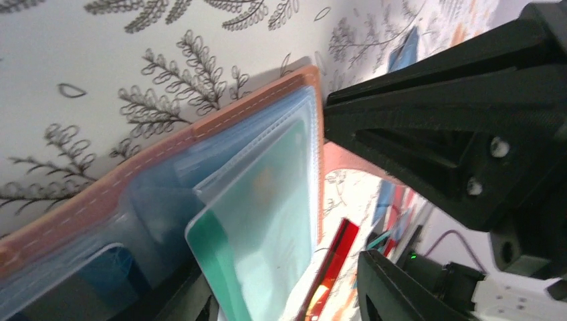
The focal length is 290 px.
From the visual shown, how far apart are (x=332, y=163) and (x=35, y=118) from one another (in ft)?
0.410

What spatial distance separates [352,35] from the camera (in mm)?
132

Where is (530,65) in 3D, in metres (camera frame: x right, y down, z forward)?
(0.083, -0.032, 0.097)

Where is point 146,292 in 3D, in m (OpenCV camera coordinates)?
(-0.035, 0.034, 0.073)

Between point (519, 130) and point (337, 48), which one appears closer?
point (519, 130)

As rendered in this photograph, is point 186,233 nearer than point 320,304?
Yes

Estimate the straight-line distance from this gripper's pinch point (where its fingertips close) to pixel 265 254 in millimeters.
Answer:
16

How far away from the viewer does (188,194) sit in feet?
0.244

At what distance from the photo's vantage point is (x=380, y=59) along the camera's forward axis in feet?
0.545

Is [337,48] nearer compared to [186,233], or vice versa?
[186,233]

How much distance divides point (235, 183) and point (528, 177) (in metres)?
0.093

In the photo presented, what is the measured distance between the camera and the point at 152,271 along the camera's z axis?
7.3cm

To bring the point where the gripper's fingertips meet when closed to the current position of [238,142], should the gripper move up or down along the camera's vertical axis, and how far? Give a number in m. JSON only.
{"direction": "up", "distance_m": 0.039}

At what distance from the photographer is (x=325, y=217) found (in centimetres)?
17.9

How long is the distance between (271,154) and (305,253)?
7.0cm

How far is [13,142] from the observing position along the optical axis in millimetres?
50

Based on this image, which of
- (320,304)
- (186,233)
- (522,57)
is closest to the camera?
(186,233)

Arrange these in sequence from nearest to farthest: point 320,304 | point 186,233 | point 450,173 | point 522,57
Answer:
point 186,233, point 522,57, point 450,173, point 320,304

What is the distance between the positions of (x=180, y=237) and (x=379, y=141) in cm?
8.9

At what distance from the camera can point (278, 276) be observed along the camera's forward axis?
124 millimetres

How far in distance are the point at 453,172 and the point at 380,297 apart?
0.074 meters

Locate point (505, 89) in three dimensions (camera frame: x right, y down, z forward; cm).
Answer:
(6.6, -2.1, 8.5)

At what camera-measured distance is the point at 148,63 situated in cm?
6.4

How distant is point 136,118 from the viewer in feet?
0.215

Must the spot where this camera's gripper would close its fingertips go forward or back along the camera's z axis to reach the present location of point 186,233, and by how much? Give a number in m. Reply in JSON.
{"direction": "back", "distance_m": 0.023}

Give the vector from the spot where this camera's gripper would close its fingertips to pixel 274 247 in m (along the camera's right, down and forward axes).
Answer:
(-0.006, -0.001, 0.017)

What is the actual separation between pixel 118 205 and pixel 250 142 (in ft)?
0.127
